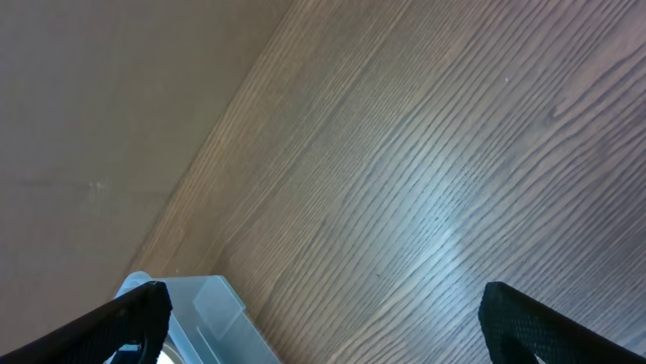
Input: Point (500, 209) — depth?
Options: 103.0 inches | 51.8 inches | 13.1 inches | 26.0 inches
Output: 13.1 inches
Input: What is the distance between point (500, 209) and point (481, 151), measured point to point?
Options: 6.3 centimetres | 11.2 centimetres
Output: 6.3 centimetres
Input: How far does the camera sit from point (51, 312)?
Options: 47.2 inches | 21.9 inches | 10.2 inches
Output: 21.9 inches
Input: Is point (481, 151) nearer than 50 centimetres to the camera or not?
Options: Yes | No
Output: Yes
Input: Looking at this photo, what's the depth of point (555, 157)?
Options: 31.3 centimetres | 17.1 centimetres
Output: 31.3 centimetres
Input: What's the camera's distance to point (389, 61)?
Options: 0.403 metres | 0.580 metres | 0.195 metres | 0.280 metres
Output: 0.403 metres
